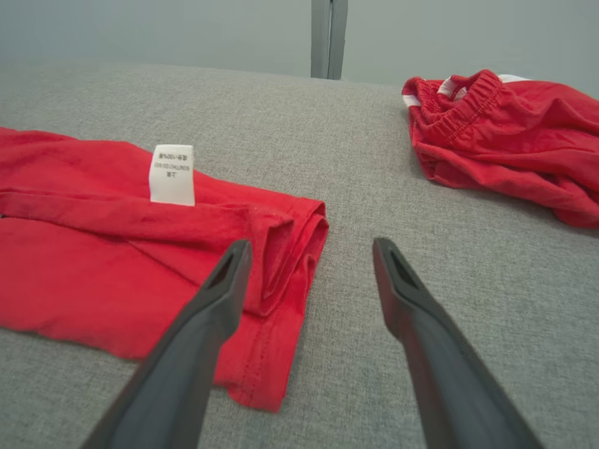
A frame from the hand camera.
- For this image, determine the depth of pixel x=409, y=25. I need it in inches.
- Close to 22.0 in.
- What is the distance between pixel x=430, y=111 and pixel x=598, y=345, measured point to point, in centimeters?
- Looks like 18.4 cm.
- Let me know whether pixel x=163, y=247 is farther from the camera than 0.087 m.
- yep
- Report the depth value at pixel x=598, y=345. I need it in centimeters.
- Estimated at 14.2 cm.
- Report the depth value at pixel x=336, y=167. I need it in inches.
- Pixel x=336, y=167 sits about 8.9 in away.
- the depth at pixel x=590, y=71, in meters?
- Close to 0.509 m.
